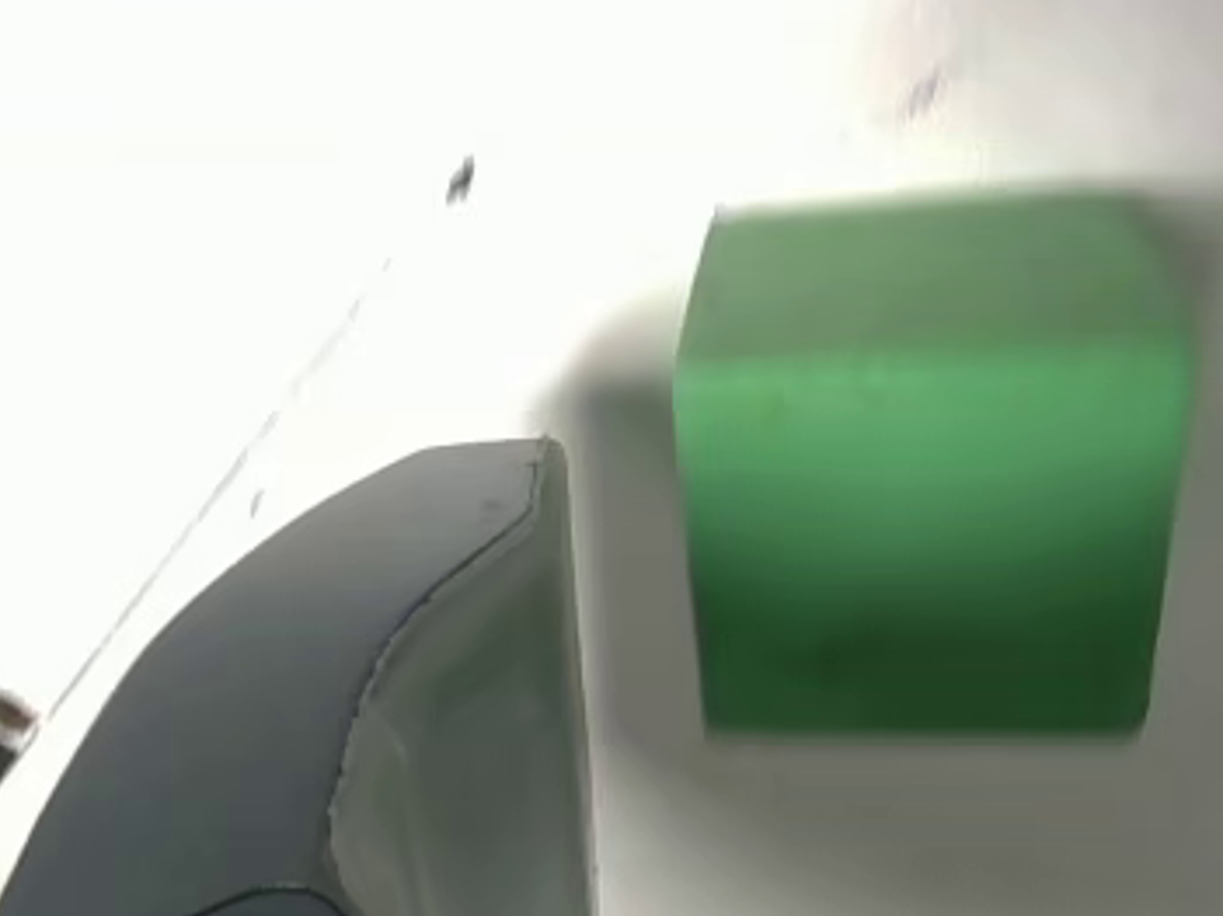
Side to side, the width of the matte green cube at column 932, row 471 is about 4 cm.
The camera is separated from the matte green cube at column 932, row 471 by 11 cm.
